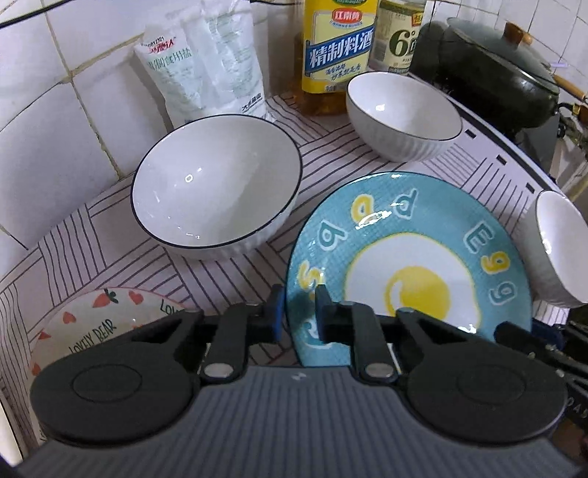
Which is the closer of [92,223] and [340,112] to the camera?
[92,223]

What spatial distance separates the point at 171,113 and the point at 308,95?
14.9cm

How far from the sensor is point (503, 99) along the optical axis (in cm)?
31.6

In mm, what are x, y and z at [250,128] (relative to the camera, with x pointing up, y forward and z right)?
(89, 211, -39)

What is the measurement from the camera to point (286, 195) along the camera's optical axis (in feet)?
0.614

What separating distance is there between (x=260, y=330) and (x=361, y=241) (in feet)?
0.373

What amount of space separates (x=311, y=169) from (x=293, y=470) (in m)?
0.246

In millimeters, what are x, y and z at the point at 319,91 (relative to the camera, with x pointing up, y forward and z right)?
(162, 277, 25)

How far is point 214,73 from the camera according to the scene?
0.648 feet

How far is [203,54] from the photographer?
0.596ft

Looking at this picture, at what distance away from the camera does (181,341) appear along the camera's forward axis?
72 mm

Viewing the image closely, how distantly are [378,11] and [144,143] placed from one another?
1.032 ft

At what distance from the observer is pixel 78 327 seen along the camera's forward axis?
0.448 ft

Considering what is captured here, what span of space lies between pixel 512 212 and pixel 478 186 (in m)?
0.052

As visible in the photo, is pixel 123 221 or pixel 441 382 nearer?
pixel 441 382

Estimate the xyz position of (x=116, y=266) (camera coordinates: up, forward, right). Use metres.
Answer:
(-0.024, 0.190, -0.149)

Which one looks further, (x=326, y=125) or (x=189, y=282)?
(x=326, y=125)

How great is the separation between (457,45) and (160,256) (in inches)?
19.73

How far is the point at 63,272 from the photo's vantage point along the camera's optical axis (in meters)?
0.181

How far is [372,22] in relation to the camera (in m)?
0.220

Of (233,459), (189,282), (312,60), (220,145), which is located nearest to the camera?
(233,459)

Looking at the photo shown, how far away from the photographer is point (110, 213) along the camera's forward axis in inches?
8.53

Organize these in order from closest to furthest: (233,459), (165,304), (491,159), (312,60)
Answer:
(233,459) < (165,304) < (312,60) < (491,159)
